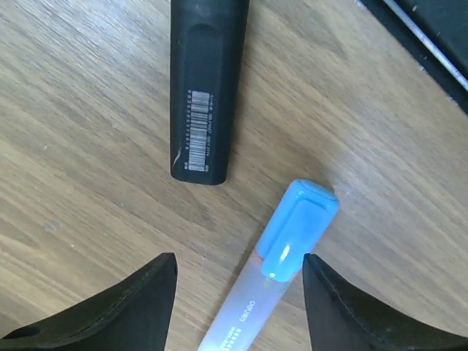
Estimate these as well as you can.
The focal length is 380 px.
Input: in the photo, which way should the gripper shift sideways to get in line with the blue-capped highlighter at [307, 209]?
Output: right
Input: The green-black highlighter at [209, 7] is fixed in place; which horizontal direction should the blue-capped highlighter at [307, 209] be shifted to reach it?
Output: left
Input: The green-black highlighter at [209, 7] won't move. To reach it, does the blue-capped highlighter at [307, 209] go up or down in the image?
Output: up
